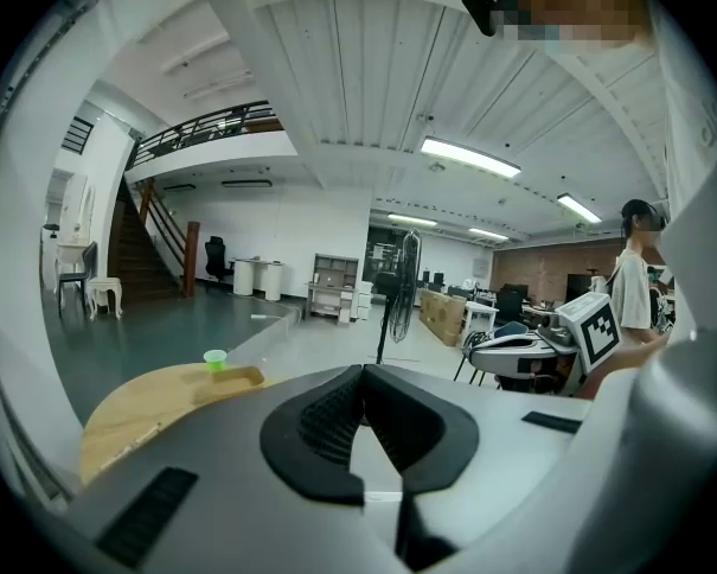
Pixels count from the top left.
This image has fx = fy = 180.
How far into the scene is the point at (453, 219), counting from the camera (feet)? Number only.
13.8
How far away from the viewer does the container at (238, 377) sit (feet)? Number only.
1.6
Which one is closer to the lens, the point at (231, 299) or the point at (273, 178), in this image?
point at (231, 299)
